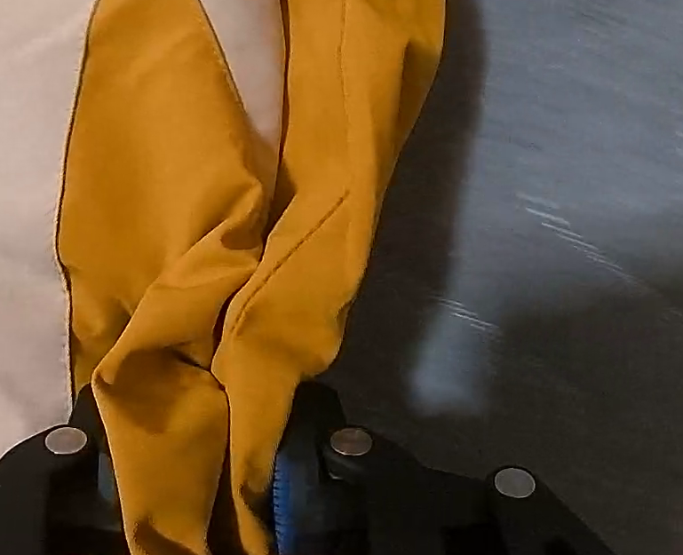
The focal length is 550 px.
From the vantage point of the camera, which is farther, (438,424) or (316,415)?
(438,424)

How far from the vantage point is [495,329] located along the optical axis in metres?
0.133

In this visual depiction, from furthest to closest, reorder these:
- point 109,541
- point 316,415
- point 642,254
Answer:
point 642,254, point 316,415, point 109,541

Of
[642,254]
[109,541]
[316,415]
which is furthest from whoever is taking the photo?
[642,254]

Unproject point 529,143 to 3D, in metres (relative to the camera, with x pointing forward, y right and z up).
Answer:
(0.134, 0.050, 0.032)

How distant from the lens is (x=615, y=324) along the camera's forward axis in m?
0.124

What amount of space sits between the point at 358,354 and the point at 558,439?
0.057 m

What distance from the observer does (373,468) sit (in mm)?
83

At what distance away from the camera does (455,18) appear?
5.62 inches

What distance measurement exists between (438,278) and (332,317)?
45 mm

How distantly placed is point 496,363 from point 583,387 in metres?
0.024

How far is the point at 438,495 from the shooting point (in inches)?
3.11

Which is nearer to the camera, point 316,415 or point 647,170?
point 316,415

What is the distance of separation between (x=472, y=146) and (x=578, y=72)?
0.037 meters

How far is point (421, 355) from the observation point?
137 mm

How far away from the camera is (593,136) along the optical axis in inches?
5.08

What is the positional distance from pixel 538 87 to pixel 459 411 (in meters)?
0.085

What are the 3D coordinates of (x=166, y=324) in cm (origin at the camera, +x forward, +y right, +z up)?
(10.3, -3.4, -1.0)

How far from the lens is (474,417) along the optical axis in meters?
0.132

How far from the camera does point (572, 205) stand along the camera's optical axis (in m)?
0.130

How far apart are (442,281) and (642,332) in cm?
5.5

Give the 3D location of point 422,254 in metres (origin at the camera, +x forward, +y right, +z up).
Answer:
(0.139, 0.021, 0.005)
